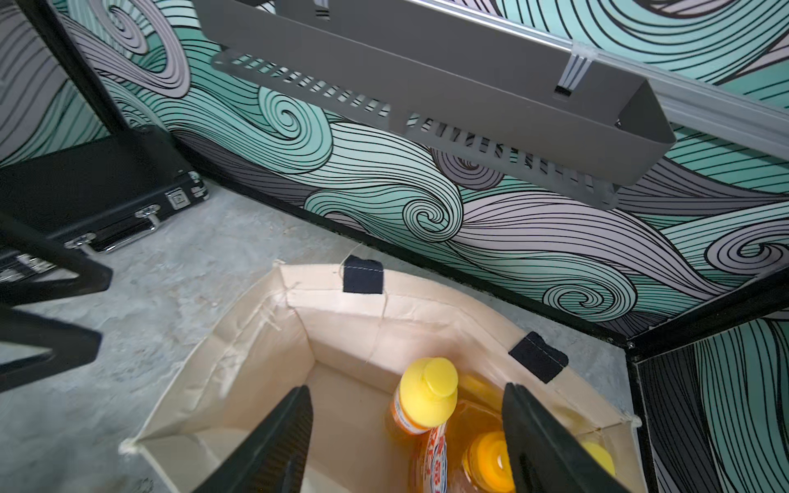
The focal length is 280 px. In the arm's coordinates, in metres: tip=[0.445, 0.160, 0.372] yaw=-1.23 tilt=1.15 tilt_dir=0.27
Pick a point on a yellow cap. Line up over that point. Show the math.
Yellow cap: pixel (486, 459)
Spot straight below the gripper: (356, 463)
Offset right in the image ≈ 0.088 m
Offset up in the image ≈ -0.006 m
Image right, in the arm's axes = (cos(yaw), sin(yaw)) = (cos(-1.23), sin(-1.23)) = (0.334, -0.942)
Image up, in the arm's axes = (-sin(yaw), cos(yaw)) = (0.942, 0.334)
Move = offset right · image right + offset up · image up = 0.088 · (0.334, -0.942) + (-0.006) · (0.942, 0.334) = (0.024, -0.085) m
New position = tip + move = (0.445, 0.160) + (0.024, -0.085) = (0.469, 0.075) m
Length of the move = √(0.024² + (-0.085)²) = 0.088 m
Lined up before the move (within 0.02 m)? 0.088 ≥ 0.02, so no
